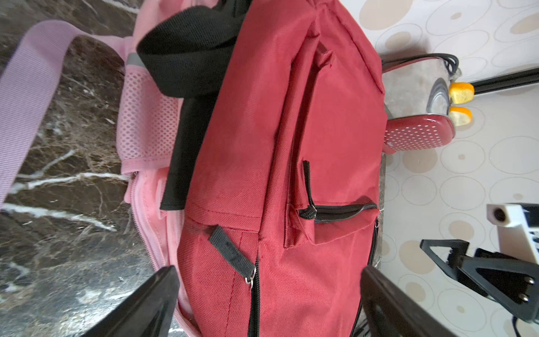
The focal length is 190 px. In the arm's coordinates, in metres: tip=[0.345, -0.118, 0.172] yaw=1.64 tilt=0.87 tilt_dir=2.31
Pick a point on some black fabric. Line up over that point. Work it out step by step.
Black fabric: pixel (219, 239)
Going straight down, the gripper lands at: (225, 250)
Error right in the picture ≈ -0.004 m
Error up in the picture ≈ 0.007 m
Picture right, in the arm's axes = (cos(yaw), sin(yaw)) = (cos(1.64), sin(1.64)) = (-0.069, 0.998)
Picture up, in the arm's axes = (-sin(yaw), cos(yaw)) = (-0.998, -0.069)
Move = error right · picture right + error up · picture up = -0.004 · (-0.069, 0.998) + 0.007 · (-0.998, -0.069) = (-0.007, -0.004) m
Goal = tip + move = (0.345, -0.118) + (-0.007, -0.004) = (0.338, -0.122) m
Length of the move = √((-0.007)² + (-0.004)²) = 0.008 m
Lined up before moving (within 0.02 m)? 0.008 < 0.02, so yes
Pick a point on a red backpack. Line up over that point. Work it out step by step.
Red backpack: pixel (281, 209)
Going straight down, the gripper lands at: (225, 250)
Error right in the picture ≈ 0.054 m
Error up in the picture ≈ 0.018 m
Picture right, in the arm's axes = (cos(yaw), sin(yaw)) = (cos(1.64), sin(1.64)) = (-0.069, 0.998)
Picture up, in the arm's axes = (-sin(yaw), cos(yaw)) = (-0.998, -0.069)
Move = error right · picture right + error up · picture up = 0.054 · (-0.069, 0.998) + 0.018 · (-0.998, -0.069) = (-0.022, 0.053) m
Goal = tip + move = (0.345, -0.118) + (-0.022, 0.053) = (0.323, -0.065) m
Length of the move = √((-0.022)² + 0.053²) = 0.057 m
Lined up before moving (within 0.02 m)? 0.057 ≥ 0.02, so no
